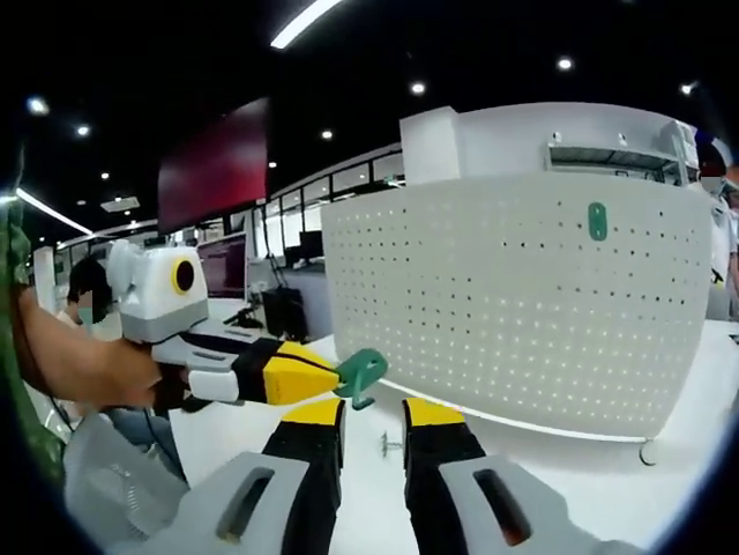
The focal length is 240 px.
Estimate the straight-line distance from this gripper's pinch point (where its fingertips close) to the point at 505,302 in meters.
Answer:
0.234

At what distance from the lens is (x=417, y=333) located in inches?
15.76

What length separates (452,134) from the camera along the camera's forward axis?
7.272 feet

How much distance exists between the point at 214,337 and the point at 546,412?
1.397 ft

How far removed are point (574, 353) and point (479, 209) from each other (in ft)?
0.763

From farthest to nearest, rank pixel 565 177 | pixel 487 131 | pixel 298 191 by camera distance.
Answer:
pixel 298 191 > pixel 487 131 > pixel 565 177

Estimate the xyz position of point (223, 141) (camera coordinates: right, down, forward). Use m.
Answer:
(-0.466, -0.451, 0.556)

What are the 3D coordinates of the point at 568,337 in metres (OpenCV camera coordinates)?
(0.251, 0.065, 0.235)

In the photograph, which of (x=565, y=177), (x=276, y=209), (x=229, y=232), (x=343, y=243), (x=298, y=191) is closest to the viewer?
(x=565, y=177)

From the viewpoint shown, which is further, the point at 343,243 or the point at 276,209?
the point at 276,209

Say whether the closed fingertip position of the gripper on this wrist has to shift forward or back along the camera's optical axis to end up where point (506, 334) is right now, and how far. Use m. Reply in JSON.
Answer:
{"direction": "forward", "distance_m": 0.169}

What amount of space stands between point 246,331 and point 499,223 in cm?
30.5

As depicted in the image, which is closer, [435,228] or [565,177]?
[565,177]

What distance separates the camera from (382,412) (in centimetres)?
39.0

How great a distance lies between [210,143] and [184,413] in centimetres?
77.4

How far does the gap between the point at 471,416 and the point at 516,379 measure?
107mm

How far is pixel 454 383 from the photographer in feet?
1.210

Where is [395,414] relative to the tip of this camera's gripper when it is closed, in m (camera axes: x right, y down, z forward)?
(0.027, 0.167, 0.254)

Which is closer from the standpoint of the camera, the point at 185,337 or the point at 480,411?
the point at 185,337

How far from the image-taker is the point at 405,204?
1.193ft

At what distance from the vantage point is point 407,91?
2.369m

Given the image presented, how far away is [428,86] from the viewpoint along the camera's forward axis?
2222mm

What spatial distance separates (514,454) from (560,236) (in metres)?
0.301

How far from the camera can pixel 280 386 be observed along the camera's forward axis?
0.130 m

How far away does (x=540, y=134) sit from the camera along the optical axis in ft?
5.792

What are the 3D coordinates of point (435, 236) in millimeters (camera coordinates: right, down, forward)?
(91, -72, 342)

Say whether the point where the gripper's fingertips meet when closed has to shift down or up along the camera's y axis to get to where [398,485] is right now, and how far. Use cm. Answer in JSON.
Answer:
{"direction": "down", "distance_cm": 19.8}
